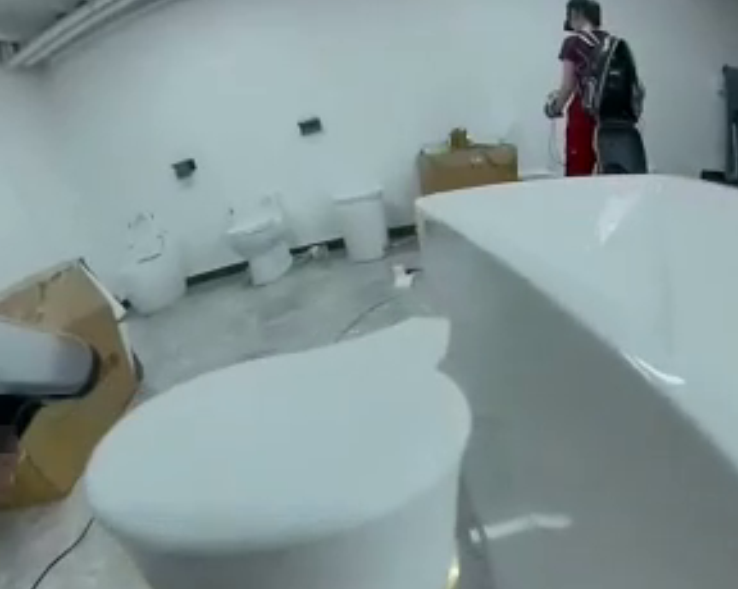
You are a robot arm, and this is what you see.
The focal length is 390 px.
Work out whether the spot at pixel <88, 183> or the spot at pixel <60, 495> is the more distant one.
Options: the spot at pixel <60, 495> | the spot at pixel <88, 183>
the spot at pixel <88, 183>
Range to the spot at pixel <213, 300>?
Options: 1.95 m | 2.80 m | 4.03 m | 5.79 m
2.80 m
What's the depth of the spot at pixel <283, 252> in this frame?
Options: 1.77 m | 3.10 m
3.10 m
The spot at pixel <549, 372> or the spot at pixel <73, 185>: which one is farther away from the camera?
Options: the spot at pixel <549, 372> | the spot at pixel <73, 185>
the spot at pixel <73, 185>
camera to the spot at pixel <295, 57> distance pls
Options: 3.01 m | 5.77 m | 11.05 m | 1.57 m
3.01 m
